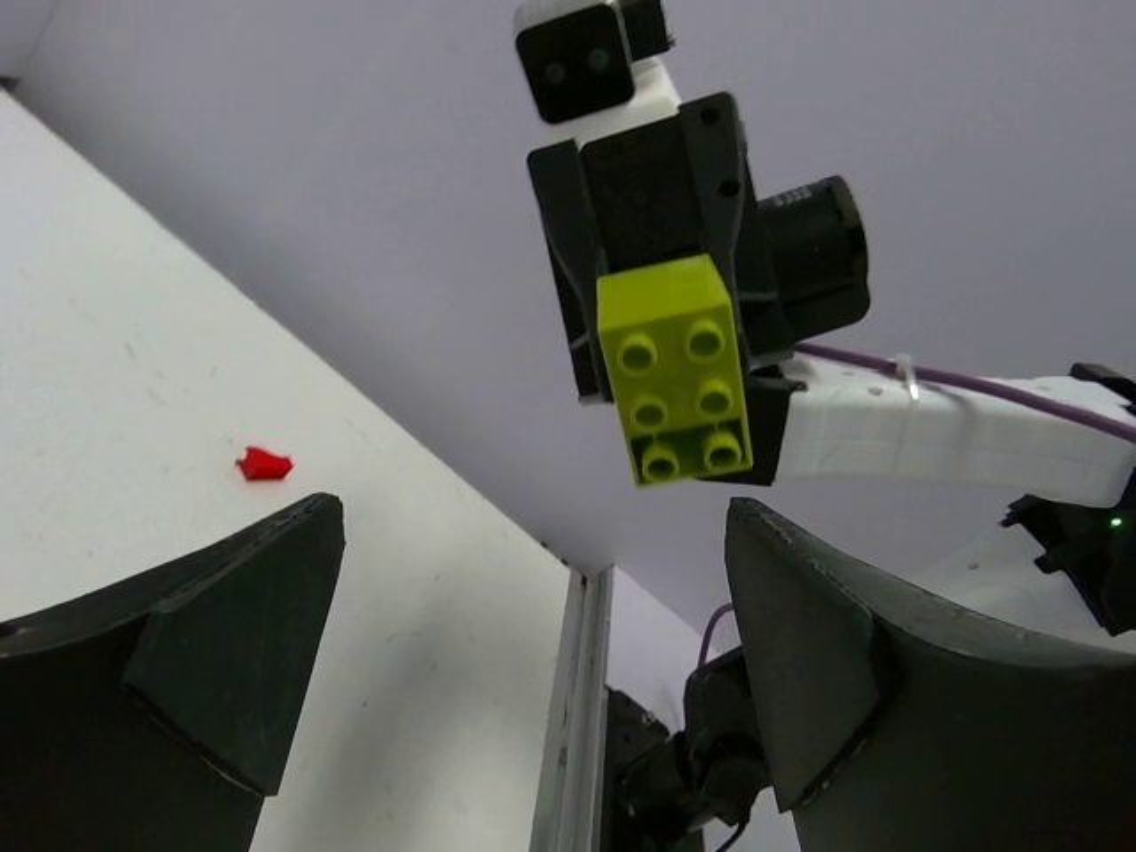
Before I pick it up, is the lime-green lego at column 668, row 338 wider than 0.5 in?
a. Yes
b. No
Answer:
a
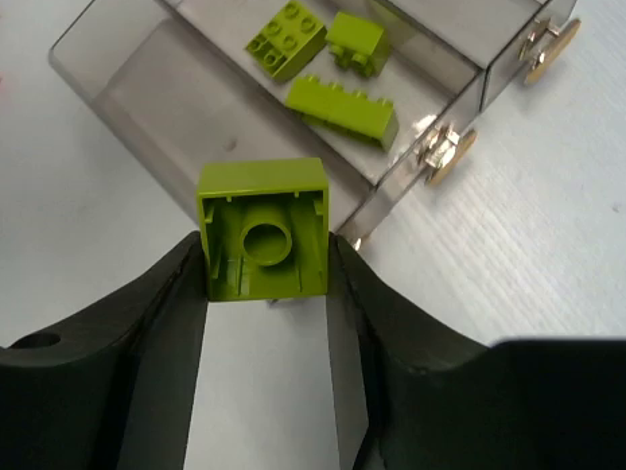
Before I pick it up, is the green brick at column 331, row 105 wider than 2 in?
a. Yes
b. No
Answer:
b
